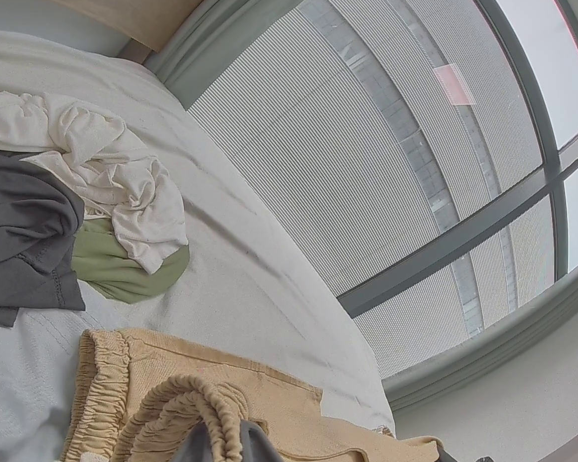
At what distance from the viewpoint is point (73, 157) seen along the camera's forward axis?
208 millimetres

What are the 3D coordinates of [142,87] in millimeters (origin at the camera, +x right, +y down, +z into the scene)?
(-420, -473, 689)

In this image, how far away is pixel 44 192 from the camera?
157 mm

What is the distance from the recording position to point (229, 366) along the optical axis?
0.282 meters

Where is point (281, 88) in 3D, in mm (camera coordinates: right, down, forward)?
(-7, -638, 1132)

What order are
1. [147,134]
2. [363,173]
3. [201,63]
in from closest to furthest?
[147,134] < [201,63] < [363,173]

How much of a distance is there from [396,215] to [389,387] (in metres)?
1.132

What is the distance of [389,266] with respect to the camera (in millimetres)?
1503

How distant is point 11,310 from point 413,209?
1504mm

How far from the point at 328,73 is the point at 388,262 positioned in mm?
1008

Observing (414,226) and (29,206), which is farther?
(414,226)

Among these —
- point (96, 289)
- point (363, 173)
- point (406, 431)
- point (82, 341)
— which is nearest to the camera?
point (82, 341)

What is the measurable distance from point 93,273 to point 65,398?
0.124m

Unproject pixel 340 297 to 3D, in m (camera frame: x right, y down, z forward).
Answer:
(0.317, 0.388, 1.547)

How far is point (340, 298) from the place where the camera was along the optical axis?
5.062 ft

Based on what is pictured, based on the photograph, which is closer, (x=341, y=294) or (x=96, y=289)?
(x=96, y=289)

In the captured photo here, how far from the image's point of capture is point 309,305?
775mm

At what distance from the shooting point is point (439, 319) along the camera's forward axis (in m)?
1.496

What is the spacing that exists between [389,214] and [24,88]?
1435 mm

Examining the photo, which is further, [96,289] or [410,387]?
[410,387]

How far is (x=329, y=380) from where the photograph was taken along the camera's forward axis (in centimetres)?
57.5

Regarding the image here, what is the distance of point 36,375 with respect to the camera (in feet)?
0.288

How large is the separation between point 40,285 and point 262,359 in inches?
13.23
